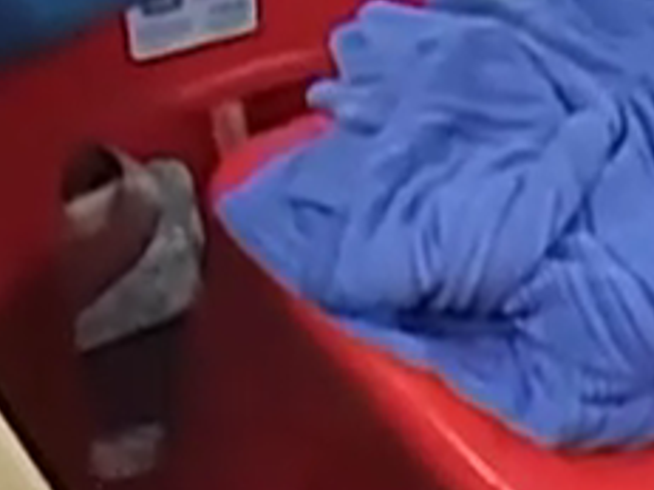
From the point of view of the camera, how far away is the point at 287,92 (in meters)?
1.184

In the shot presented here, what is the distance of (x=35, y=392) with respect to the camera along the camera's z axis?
1310mm

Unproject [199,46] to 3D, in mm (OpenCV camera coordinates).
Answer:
(-64, -101, 1155)

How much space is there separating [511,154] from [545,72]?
0.067 meters

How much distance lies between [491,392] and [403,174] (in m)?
0.093

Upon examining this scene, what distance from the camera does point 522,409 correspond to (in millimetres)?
858

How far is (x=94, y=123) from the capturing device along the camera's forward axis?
46.31 inches

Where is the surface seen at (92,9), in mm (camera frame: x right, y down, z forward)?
(-112, -113, 1095)

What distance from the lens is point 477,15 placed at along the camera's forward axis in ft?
3.255

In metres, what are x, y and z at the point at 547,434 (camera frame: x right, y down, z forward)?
(0.084, 0.072, 0.839)

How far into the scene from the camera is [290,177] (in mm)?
975

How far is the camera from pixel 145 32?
113.8 centimetres

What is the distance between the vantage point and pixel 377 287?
2.876 ft

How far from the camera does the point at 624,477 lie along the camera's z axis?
2.770 feet

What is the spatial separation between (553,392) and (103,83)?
399 mm
